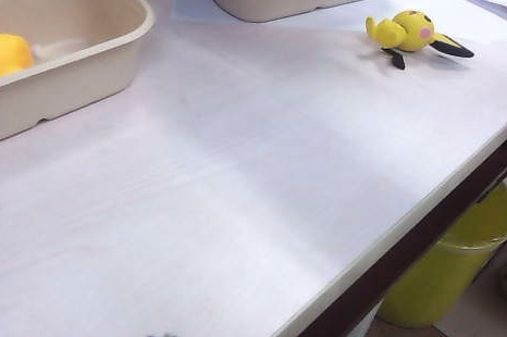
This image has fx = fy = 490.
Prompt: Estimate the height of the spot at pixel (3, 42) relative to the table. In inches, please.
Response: 1.4

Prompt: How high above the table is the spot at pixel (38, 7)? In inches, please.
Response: 1.1

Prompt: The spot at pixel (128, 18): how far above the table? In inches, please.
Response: 1.2

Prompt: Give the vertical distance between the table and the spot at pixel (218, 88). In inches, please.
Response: 0.0

